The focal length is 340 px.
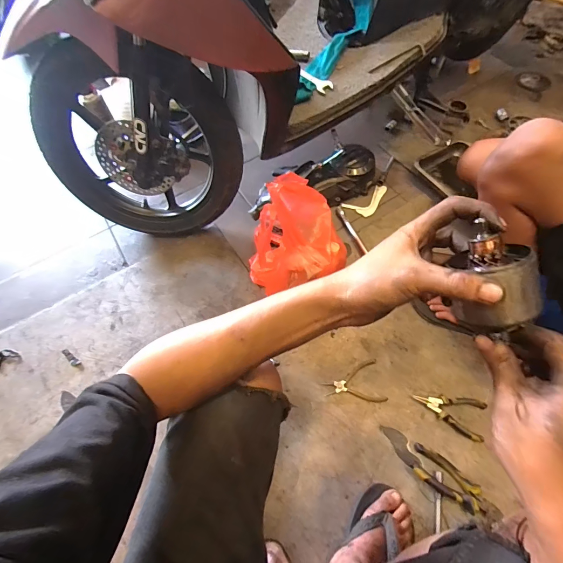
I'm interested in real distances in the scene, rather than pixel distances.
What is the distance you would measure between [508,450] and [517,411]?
0.096 feet

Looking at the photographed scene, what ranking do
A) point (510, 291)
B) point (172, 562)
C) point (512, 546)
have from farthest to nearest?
point (172, 562), point (512, 546), point (510, 291)

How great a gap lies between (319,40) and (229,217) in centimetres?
54.4

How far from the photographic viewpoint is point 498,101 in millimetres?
1281

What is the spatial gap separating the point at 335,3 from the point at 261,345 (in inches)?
40.48

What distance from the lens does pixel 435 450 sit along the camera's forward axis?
0.71 m

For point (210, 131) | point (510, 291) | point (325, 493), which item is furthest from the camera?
point (210, 131)

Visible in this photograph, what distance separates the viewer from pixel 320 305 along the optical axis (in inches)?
11.83

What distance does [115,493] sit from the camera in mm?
262

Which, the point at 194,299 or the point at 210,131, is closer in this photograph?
the point at 210,131

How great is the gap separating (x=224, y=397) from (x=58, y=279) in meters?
0.95

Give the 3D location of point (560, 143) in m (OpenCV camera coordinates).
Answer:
(0.385, -0.191, 0.466)

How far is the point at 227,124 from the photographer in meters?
0.76

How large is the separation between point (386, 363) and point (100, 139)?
0.83 m

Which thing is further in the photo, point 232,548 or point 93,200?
point 93,200

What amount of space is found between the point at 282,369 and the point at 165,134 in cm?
58.6

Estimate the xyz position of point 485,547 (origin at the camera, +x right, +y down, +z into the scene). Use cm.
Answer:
(18.4, 23.9, 30.4)

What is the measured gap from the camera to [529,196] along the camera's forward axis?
1.650 feet

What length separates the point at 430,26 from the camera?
0.80m

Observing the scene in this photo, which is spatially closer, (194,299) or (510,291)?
(510,291)

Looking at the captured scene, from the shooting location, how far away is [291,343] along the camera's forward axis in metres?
0.33

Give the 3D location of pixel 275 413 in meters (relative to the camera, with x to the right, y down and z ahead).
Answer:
(-0.006, 0.149, 0.381)

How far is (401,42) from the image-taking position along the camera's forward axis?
2.657ft
